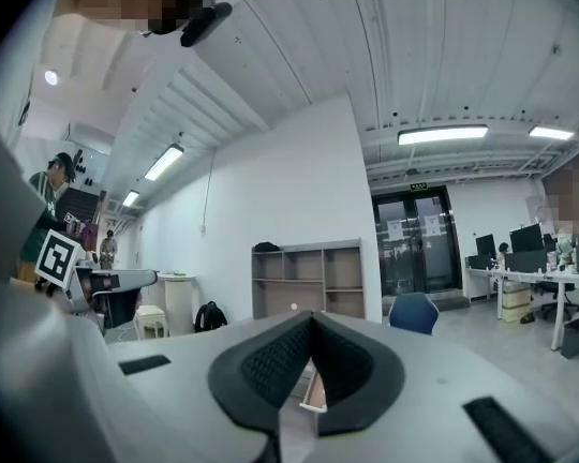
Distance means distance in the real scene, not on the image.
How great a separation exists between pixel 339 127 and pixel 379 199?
9.069ft

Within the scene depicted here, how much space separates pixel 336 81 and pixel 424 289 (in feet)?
13.065

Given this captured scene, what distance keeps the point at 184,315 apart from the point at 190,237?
3.507 feet

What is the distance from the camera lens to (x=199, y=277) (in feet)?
6.217

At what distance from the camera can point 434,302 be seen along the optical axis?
233.6 cm

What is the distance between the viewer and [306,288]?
1.197 m

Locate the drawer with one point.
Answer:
[314,390]

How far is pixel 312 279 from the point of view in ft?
3.854

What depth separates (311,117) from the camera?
1446 mm

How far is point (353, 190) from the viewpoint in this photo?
44.09 inches

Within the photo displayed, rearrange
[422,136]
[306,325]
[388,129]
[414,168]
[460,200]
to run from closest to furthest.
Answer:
[306,325]
[422,136]
[388,129]
[414,168]
[460,200]

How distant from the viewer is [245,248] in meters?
1.559

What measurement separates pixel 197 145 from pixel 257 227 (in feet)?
5.931

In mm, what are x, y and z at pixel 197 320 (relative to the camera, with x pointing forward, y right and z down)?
(1441, -953, 899)

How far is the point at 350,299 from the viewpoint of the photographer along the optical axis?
101.9 cm

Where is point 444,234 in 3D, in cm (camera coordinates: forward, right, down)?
(256.6, 336.8, 7.0)

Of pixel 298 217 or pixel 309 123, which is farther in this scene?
pixel 309 123

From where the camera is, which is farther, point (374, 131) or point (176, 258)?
point (176, 258)
